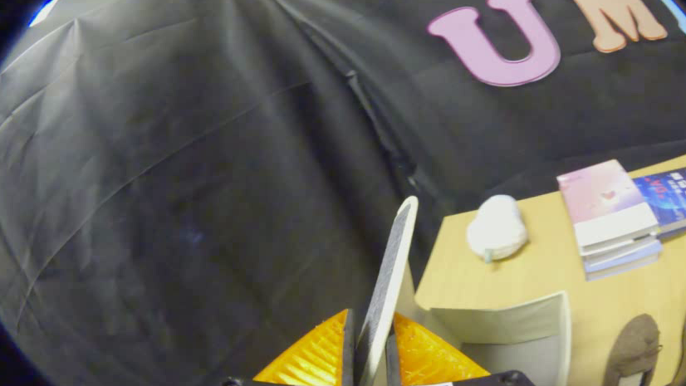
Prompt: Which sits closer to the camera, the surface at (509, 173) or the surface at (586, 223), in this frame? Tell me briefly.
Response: The surface at (586, 223).

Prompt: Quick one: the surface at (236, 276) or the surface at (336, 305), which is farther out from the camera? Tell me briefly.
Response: Farther: the surface at (336, 305)

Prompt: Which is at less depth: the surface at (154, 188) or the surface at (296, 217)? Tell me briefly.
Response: I'd say the surface at (154, 188).

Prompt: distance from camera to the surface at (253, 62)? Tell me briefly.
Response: Roughly 58.1 cm from the viewpoint.

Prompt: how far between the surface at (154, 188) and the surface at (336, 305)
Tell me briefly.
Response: My estimate is 48.0 cm.

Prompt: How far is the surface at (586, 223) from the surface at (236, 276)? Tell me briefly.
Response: Best guess: 65.6 cm.

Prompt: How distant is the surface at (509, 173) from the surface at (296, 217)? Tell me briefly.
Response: About 68.3 cm apart.

